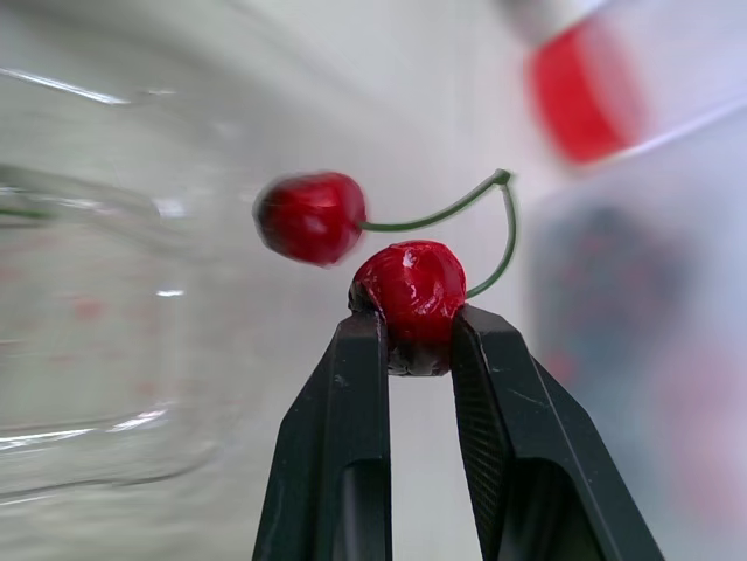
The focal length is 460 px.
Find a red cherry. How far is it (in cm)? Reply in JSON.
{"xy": [413, 281], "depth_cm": 9.5}
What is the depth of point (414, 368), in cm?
9.8
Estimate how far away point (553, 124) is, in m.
0.54
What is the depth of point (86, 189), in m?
0.22
